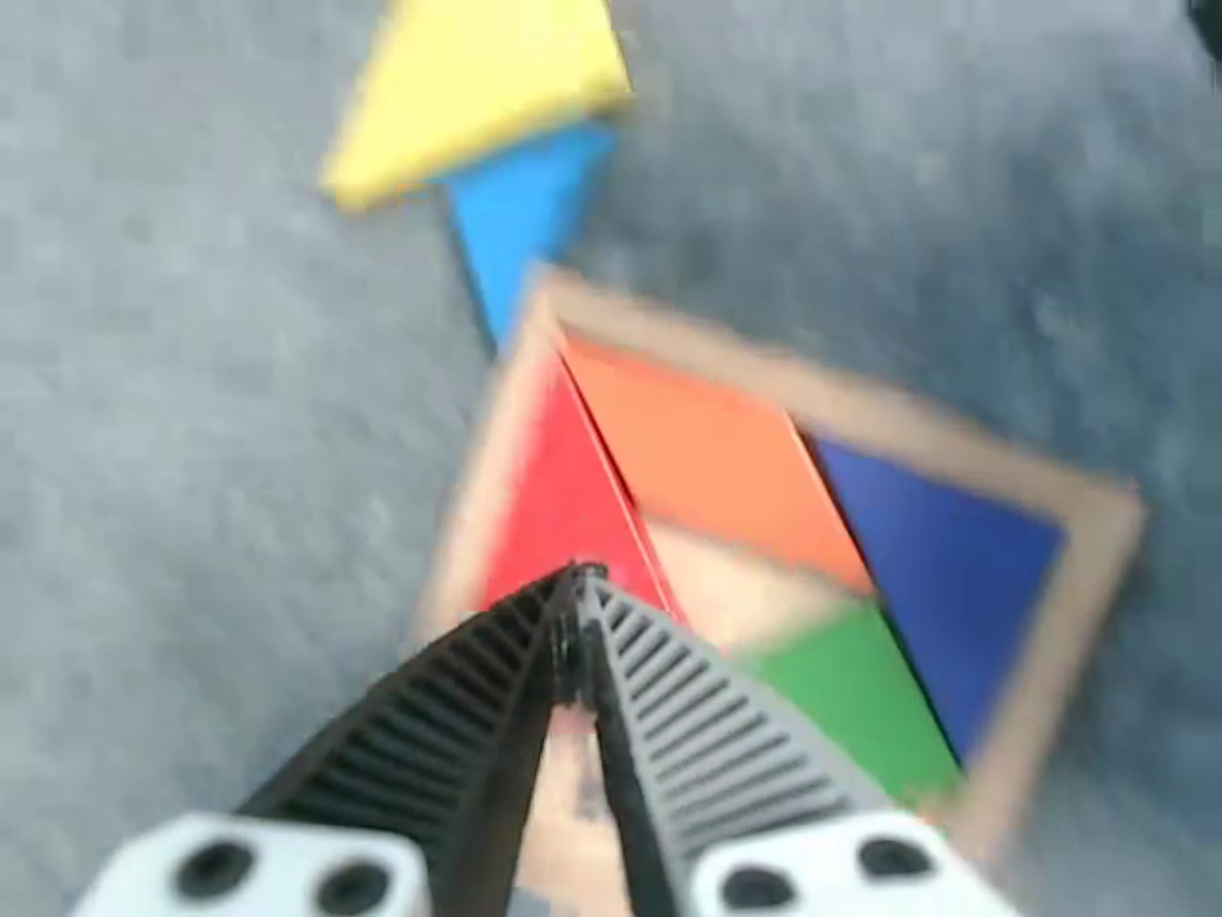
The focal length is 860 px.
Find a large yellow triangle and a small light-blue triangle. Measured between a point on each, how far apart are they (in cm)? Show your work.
Large yellow triangle: pixel (480, 86), depth ≈ 18.6 cm
Small light-blue triangle: pixel (526, 214), depth ≈ 18.7 cm
Difference in the image plane ≈ 2.9 cm
Depth difference = 18.7 − 18.6 = 0.1 cm
Straight-line distance = √(difference in the image plane² + depth difference²) = √(2.9² + 0.1²) = 2.9 cm
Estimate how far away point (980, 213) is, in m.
0.169
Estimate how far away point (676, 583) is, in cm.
18.5
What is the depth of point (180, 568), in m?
0.220
